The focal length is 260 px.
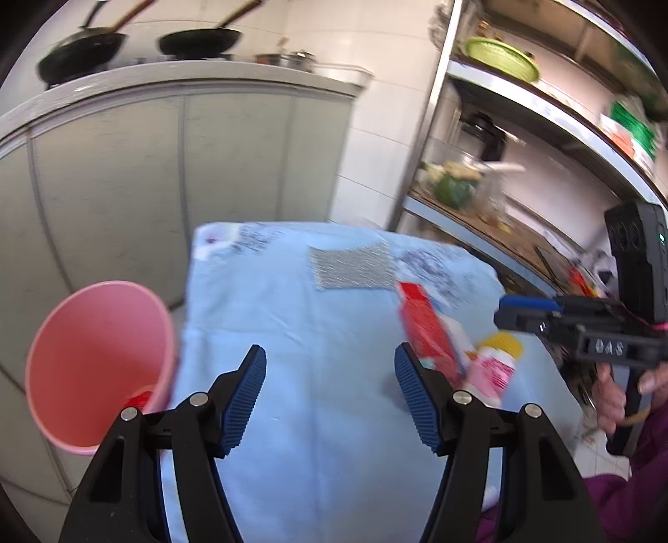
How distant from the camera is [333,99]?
84.2 cm

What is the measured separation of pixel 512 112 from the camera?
494 millimetres

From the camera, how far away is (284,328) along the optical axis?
27.9cm

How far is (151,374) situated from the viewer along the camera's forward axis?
34.0 cm

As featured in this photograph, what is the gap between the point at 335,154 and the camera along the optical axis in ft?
3.554

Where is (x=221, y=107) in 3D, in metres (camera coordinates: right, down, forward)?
(-0.297, -0.472, 0.531)

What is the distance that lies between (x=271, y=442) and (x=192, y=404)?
149 millimetres

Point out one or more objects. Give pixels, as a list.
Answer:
- pink bucket [99, 359]
- metal shelf rack [521, 100]

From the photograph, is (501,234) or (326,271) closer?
(326,271)

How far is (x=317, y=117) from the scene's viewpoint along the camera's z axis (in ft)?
2.778

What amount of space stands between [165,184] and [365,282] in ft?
1.876

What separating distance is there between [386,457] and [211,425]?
0.189 meters

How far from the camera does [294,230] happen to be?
40.7 cm

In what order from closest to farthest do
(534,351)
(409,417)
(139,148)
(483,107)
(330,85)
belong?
(409,417) < (534,351) < (139,148) < (483,107) < (330,85)

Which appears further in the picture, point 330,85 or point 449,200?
point 330,85

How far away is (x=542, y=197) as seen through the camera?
68.0cm

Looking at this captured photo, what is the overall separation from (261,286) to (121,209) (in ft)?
1.590

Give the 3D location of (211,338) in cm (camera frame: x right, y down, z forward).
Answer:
(-12.5, 5.8, 24.2)
